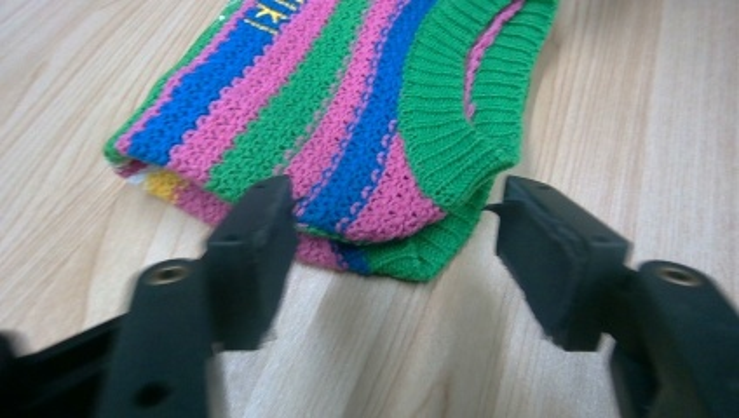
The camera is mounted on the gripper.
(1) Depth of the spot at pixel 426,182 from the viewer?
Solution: about 4.6 inches
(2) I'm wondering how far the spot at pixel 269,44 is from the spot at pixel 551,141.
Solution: about 4.3 inches
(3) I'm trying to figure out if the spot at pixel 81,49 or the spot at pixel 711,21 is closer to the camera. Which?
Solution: the spot at pixel 711,21
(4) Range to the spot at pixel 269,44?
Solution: about 5.5 inches
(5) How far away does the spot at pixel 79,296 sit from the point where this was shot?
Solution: about 5.0 inches
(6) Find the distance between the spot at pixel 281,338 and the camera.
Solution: about 4.5 inches
